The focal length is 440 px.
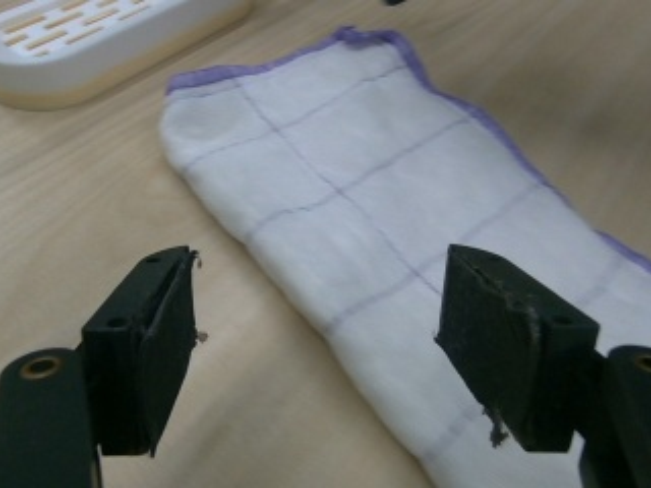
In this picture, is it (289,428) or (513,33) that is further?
(513,33)

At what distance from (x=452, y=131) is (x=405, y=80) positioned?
38mm

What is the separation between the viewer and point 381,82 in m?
0.220

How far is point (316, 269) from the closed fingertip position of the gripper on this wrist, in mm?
44

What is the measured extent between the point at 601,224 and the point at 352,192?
11.5 cm

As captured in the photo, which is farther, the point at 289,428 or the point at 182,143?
the point at 182,143

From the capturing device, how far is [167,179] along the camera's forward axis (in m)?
0.181

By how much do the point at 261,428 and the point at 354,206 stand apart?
3.51 inches

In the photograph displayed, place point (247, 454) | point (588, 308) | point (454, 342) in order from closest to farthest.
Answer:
point (454, 342) < point (247, 454) < point (588, 308)

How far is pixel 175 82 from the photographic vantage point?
196mm

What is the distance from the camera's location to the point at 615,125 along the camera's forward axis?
9.94 inches

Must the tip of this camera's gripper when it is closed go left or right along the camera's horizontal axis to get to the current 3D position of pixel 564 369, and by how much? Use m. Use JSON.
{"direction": "right", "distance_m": 0.038}

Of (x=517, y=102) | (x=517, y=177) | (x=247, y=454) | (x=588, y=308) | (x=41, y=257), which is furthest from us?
(x=517, y=102)

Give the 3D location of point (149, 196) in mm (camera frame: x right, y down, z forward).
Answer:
(-72, -20, 175)

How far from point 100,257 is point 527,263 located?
0.545ft

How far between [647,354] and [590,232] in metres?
0.150

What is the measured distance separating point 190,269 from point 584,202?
0.636 ft

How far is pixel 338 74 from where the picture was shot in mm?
219

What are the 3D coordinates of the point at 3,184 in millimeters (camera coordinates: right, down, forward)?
(-130, -24, 166)

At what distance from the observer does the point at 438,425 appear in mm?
144

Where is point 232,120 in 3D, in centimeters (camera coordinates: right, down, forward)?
(-4.2, -5.5, 19.5)

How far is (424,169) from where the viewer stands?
0.192 m

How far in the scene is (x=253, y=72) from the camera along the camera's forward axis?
0.210 meters

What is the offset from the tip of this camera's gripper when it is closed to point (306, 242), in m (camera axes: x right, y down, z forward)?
(-0.006, -0.008, 0.049)

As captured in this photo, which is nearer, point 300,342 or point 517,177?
point 300,342

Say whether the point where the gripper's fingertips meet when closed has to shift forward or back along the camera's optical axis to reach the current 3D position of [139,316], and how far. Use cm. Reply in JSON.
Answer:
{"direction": "back", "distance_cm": 4.6}

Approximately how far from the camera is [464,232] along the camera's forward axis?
0.178 metres
